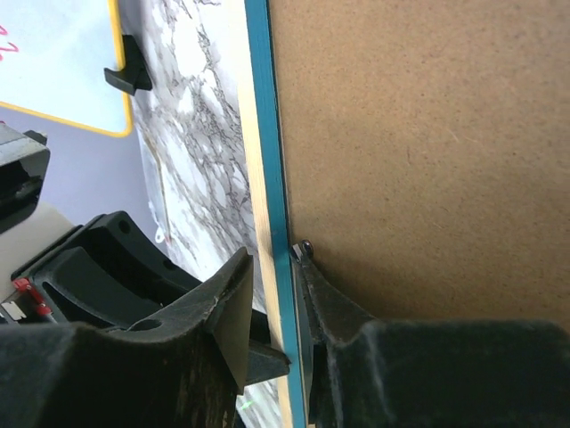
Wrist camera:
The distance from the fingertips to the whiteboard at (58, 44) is 29.9cm.
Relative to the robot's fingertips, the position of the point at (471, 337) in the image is lower.
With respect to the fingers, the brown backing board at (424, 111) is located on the right.
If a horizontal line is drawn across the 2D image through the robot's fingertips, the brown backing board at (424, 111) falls above it.
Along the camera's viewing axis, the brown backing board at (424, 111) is 7.9cm out.
